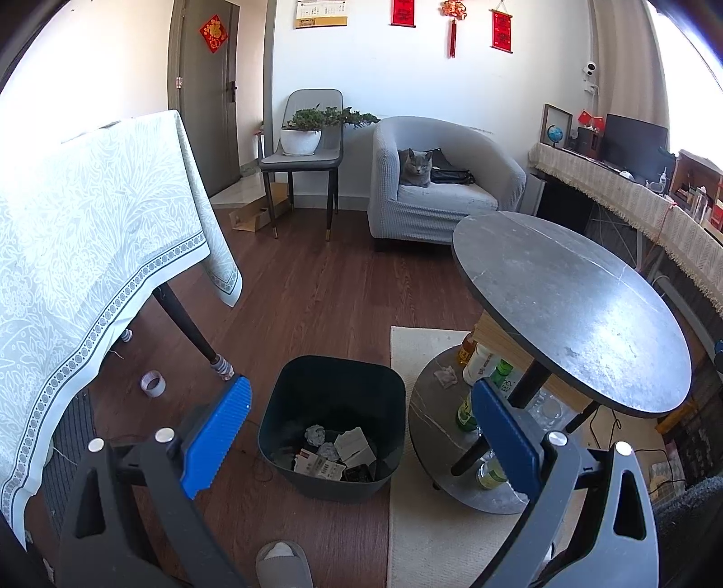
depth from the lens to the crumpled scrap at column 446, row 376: 0.641 m
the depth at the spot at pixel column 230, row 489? 0.496 m
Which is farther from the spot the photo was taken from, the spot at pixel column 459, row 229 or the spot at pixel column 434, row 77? The spot at pixel column 434, row 77
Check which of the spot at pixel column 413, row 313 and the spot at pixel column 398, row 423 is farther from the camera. The spot at pixel column 413, row 313
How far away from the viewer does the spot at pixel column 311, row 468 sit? 0.535 m
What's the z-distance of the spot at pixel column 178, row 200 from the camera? 0.370 m
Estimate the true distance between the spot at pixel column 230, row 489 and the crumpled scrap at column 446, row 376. 0.604 m
